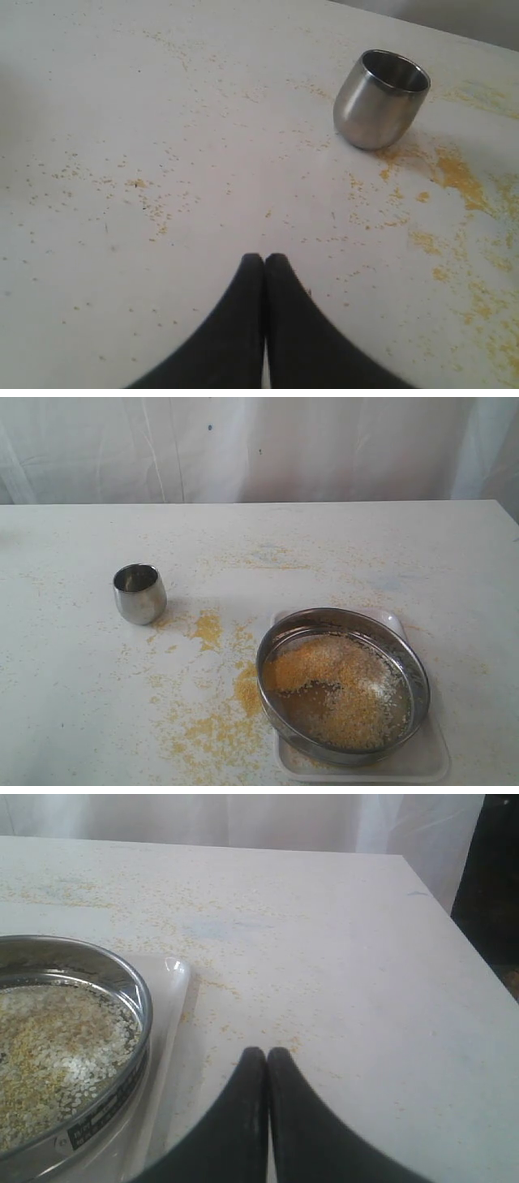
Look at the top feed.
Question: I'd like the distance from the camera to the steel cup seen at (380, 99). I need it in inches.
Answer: About 13.2 inches.

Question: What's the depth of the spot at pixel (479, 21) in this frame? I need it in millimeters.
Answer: About 692 millimeters.

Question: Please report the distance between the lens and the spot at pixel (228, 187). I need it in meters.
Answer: About 0.303 meters.

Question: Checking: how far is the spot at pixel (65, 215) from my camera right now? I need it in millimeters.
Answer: About 252 millimeters.

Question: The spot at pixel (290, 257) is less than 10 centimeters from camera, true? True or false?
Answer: False.

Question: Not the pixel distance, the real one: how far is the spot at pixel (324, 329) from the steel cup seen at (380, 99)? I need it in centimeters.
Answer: About 29.0 centimeters.

